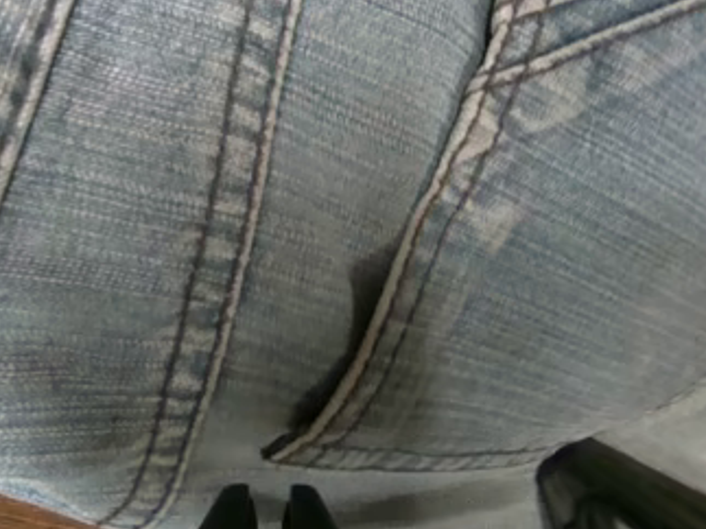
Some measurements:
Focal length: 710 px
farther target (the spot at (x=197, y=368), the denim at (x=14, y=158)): the spot at (x=197, y=368)
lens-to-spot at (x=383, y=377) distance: 13.4 centimetres
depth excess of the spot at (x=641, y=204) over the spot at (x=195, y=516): 2.7 centimetres
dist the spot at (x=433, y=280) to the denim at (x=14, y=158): 7.5 centimetres
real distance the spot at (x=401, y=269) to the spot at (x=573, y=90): 4.7 centimetres
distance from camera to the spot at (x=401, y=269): 12.8 centimetres
